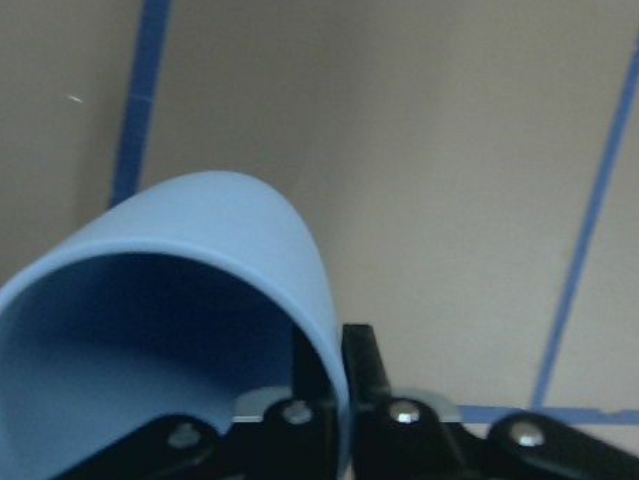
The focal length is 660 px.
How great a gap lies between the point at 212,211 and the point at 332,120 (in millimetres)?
124

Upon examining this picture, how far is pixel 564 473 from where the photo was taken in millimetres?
100

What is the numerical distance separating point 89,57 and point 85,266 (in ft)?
0.26

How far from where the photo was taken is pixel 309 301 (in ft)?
0.47

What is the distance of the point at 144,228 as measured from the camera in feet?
0.44

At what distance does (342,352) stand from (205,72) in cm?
13.5

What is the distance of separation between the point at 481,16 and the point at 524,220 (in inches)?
4.04

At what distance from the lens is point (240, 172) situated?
25.6 centimetres

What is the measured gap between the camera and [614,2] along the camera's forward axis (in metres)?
0.32

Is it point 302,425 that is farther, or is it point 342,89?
point 342,89

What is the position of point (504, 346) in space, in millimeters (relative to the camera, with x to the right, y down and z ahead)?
(94, 54, 347)

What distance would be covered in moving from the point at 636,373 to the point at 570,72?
0.626 ft

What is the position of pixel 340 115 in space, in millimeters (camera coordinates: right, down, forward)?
(9, -51, 269)

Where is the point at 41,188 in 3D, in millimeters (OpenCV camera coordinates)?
(-97, -18, 226)

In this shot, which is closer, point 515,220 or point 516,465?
point 516,465

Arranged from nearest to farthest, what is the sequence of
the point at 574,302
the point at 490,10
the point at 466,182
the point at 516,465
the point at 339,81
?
the point at 516,465, the point at 339,81, the point at 490,10, the point at 466,182, the point at 574,302

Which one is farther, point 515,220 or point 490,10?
point 515,220

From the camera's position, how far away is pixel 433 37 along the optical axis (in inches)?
10.92

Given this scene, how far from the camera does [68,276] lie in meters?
0.18

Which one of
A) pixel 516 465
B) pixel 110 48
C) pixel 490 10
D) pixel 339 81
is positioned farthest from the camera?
pixel 490 10

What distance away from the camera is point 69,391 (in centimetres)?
16.8

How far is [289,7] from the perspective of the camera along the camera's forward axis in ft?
0.81

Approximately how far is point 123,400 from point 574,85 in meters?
0.25
